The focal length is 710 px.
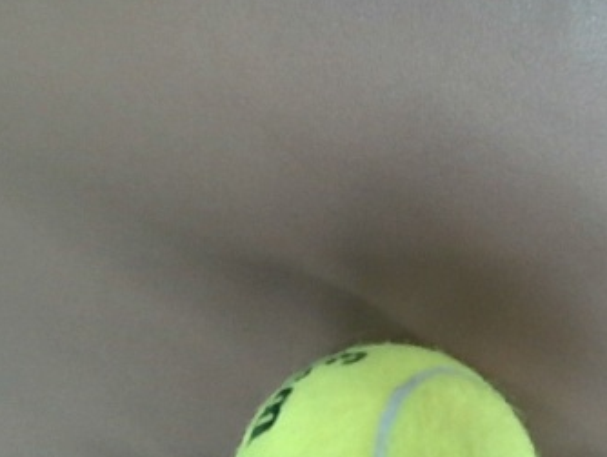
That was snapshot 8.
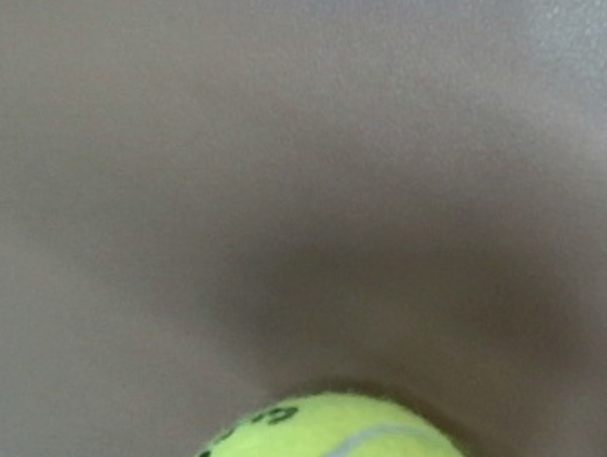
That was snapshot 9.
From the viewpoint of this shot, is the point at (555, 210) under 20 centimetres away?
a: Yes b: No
a
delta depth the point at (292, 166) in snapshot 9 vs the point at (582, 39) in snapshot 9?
2.3 centimetres.
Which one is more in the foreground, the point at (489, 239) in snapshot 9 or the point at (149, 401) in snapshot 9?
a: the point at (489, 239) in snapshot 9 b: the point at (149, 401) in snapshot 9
a
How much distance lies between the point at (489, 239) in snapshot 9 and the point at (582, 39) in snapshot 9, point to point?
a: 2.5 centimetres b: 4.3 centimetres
b
